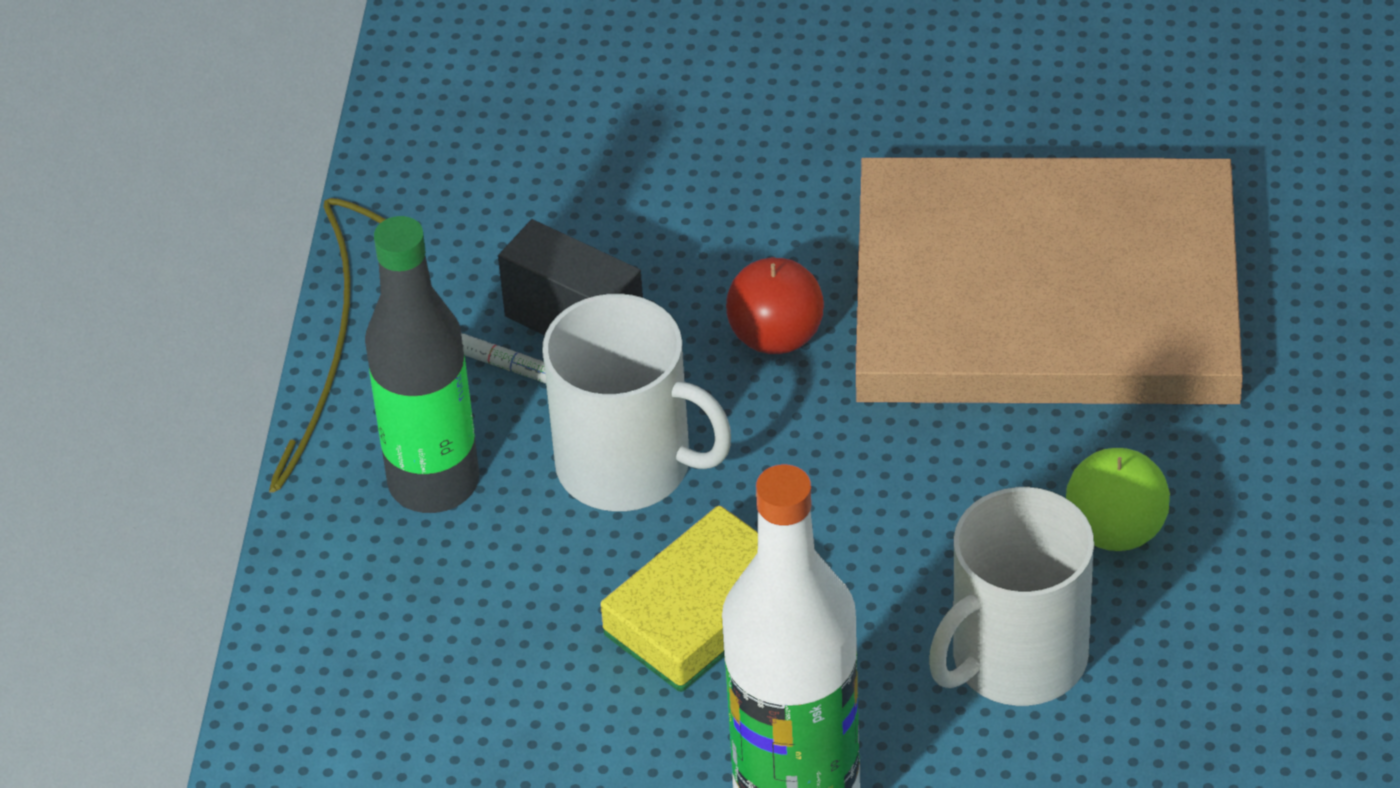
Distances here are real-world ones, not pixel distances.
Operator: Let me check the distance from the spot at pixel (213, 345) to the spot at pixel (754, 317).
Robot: 4.1ft
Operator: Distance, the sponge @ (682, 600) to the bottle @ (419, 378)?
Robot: 0.7ft
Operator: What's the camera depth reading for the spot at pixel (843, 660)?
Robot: 7.8ft
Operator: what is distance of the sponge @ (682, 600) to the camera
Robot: 8.5ft
